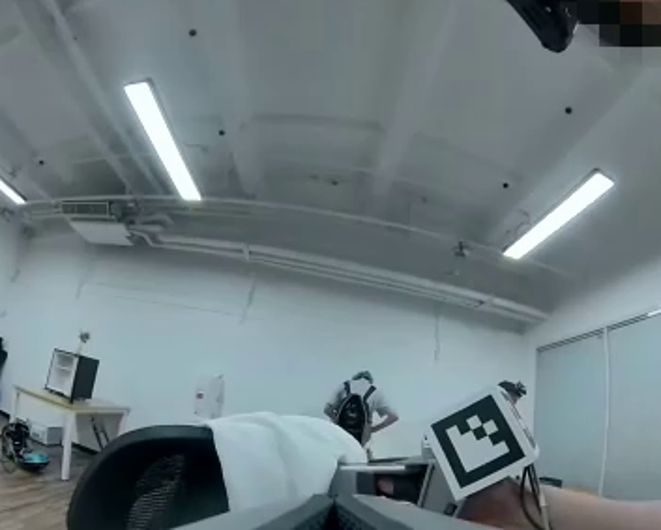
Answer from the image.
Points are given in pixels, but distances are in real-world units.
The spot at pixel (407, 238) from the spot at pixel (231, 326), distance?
about 272.2 centimeters

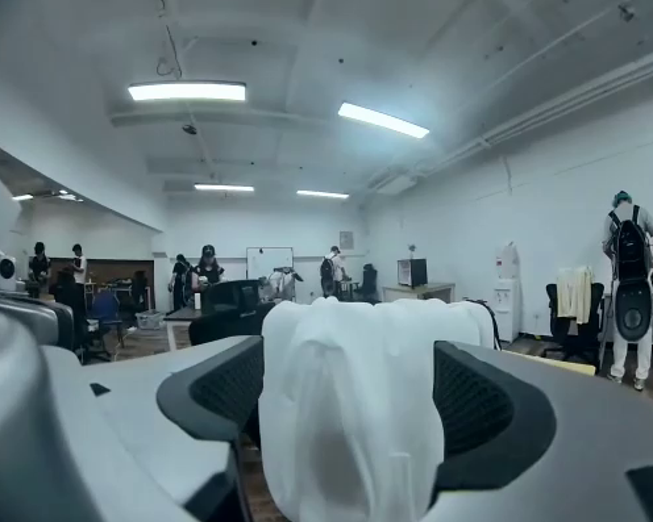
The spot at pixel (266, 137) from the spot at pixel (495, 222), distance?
about 438.2 centimeters

